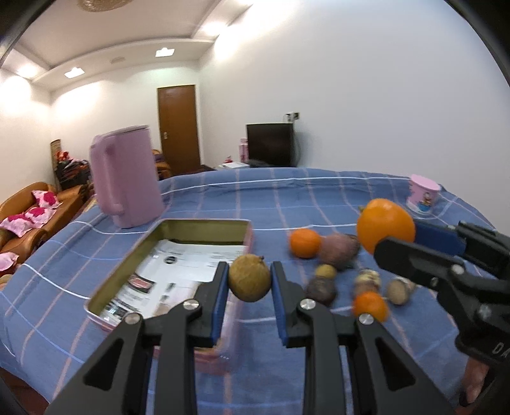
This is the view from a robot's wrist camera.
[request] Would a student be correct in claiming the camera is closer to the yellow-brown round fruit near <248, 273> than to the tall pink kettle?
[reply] yes
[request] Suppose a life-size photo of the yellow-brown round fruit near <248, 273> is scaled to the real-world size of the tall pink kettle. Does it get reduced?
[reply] no
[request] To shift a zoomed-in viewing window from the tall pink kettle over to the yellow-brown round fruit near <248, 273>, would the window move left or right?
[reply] right
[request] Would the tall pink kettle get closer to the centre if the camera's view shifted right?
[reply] no
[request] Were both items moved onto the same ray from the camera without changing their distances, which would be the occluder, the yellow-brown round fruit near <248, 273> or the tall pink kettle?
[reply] the yellow-brown round fruit
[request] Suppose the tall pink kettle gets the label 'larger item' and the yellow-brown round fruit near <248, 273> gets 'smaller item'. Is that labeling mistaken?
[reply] no
